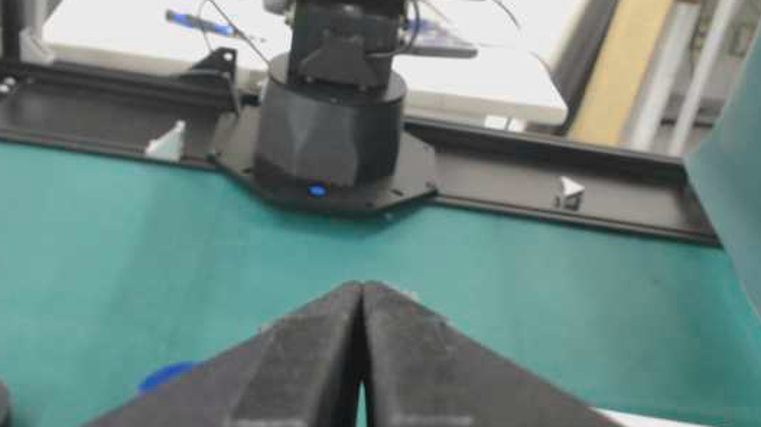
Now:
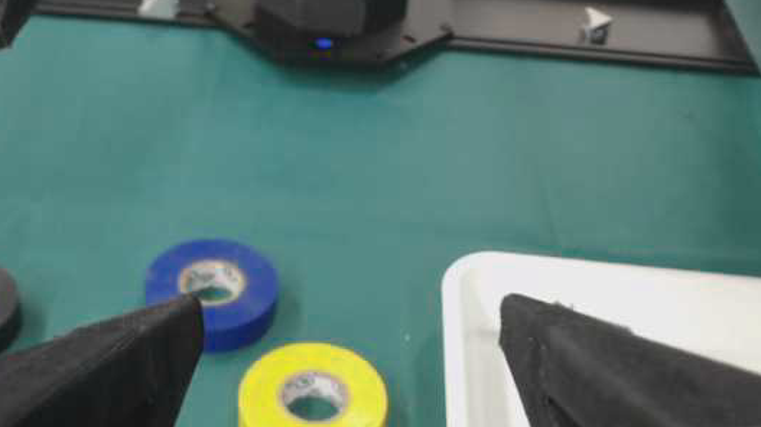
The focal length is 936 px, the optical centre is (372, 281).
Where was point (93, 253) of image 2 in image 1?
[84, 369]
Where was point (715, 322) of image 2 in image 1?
out of view
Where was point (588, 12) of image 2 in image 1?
[562, 181]
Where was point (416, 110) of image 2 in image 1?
[400, 258]
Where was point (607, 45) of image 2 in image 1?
[579, 211]
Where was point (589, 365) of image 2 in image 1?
on the gripper
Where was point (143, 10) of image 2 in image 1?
[150, 151]
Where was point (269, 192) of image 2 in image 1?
[257, 323]
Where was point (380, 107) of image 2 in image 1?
[366, 253]
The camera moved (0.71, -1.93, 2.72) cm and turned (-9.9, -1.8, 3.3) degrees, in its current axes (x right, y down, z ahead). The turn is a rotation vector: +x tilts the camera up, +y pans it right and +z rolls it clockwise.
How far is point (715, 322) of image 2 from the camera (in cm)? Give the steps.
Match in image 1: out of view, so can't triangulate
Depth ~ 53.7 cm
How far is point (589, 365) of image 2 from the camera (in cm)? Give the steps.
Match in image 1: it moves with the camera, so can't triangulate
Depth ~ 11.2 cm
